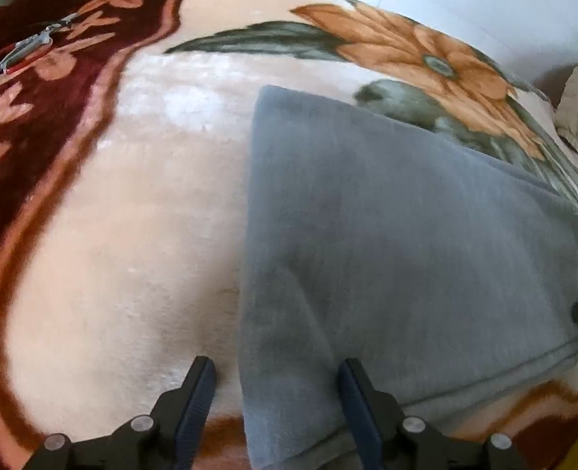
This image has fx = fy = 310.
**How far into the scene is point 186,357, counting from the camera?**
roughly 11.1 cm

**Looking at this photo, what's the depth of the floral blanket located at 96,270?**
roughly 11.9 cm

**the depth at point 262,358?**
roughly 10.0 cm

**What is the depth value of point 399,468?**
roughly 5.6 cm

